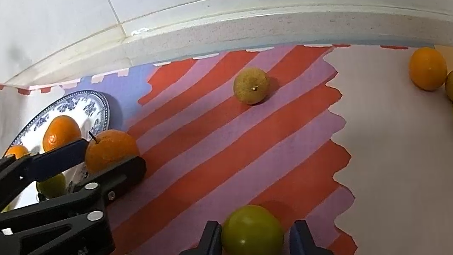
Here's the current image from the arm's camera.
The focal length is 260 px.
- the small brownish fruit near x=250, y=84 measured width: 1.0 inches
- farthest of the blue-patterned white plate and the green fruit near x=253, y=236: The blue-patterned white plate
